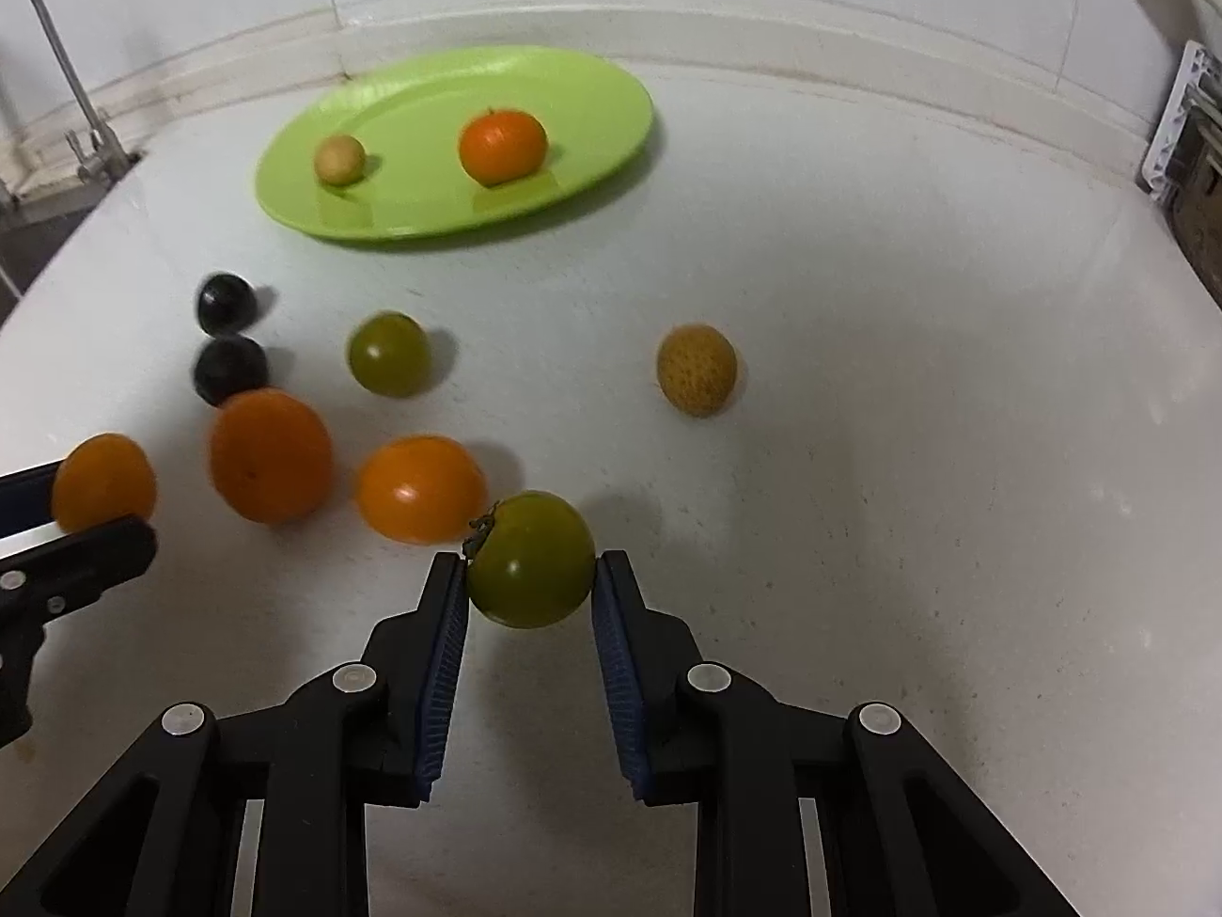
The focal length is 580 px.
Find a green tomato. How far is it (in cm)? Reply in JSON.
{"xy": [528, 553], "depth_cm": 10.6}
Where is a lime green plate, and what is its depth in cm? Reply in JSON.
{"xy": [408, 111], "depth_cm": 32.0}
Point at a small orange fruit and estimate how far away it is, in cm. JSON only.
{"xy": [267, 447], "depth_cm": 15.0}
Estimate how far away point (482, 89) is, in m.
0.325
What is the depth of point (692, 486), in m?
0.166
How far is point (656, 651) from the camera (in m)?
0.081
